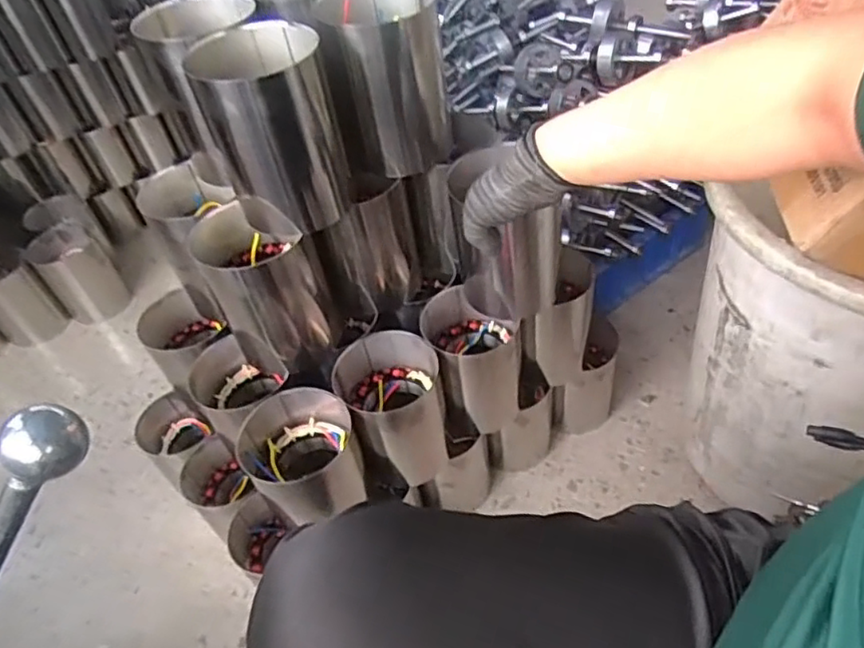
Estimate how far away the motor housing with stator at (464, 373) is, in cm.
83.5
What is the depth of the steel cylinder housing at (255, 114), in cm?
63.0
